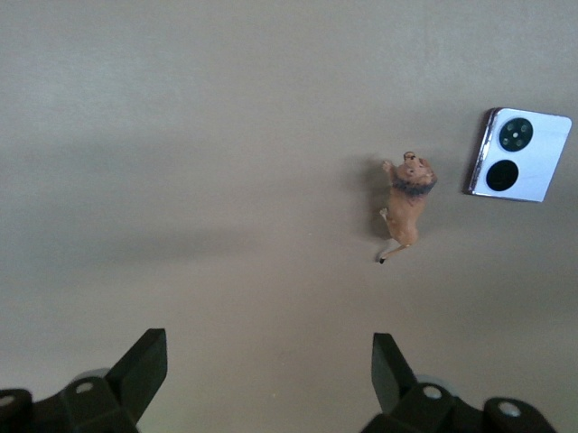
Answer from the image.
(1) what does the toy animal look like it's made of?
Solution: it looks like it's made of plastic or rubber.
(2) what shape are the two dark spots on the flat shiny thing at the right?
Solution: they're both round.
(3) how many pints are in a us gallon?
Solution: there are 8 pints in a us gallon.
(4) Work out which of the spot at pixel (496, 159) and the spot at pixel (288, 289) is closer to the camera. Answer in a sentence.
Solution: Between the spot at pixel (496, 159) and the spot at pixel (288, 289), the lens is nearest to the spot at pixel (496, 159).
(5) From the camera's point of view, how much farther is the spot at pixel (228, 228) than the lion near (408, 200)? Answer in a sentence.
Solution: Along the optical axis, the spot at pixel (228, 228) lies beyond the lion near (408, 200) by 72 mm.
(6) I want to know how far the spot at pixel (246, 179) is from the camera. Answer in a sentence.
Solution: The spot at pixel (246, 179) lies at roughly 359 mm from the camera.
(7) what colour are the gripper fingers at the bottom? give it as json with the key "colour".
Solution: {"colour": "black"}
